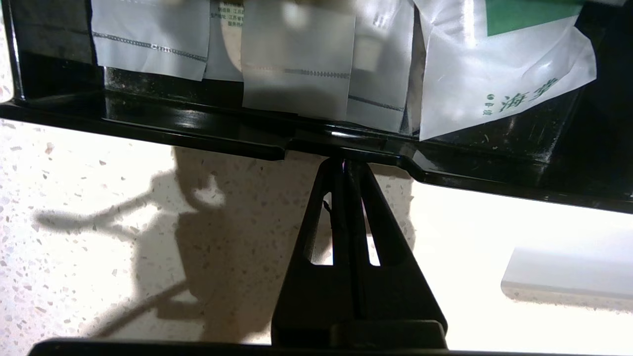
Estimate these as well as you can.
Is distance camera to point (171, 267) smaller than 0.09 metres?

no

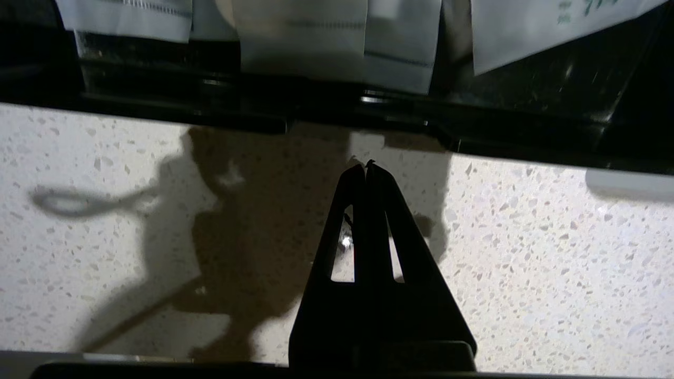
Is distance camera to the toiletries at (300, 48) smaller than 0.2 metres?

yes

